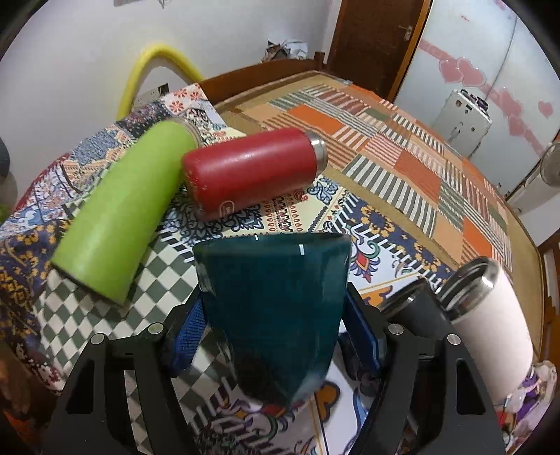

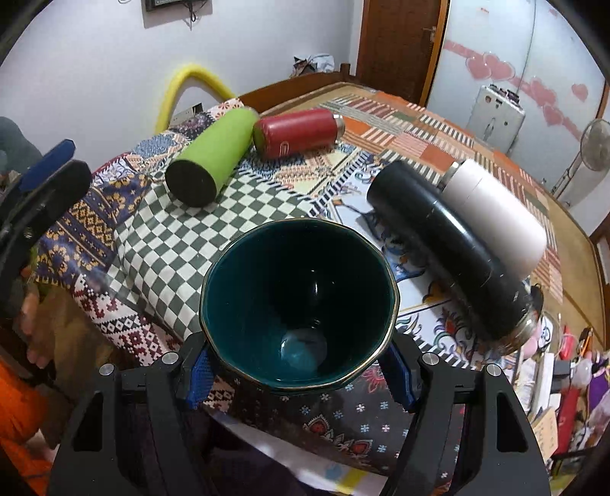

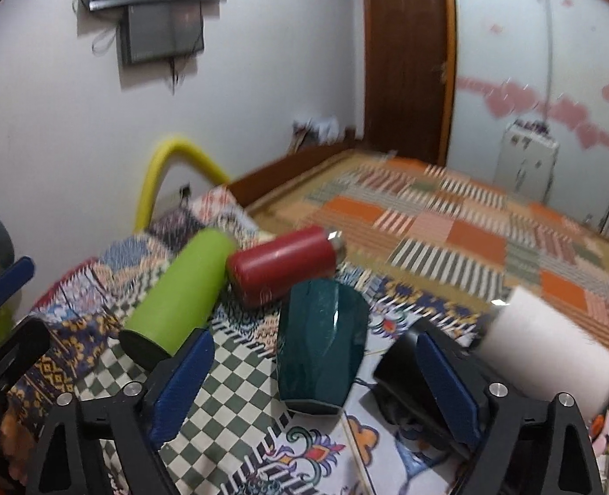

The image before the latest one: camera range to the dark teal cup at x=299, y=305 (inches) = 5
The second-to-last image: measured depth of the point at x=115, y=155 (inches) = 32
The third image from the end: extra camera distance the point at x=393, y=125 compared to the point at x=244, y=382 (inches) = 25
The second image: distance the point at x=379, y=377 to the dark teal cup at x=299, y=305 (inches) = 3
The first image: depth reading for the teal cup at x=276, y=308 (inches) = 3
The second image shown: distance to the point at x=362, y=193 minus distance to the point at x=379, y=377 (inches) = 5
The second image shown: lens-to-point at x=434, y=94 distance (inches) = 53
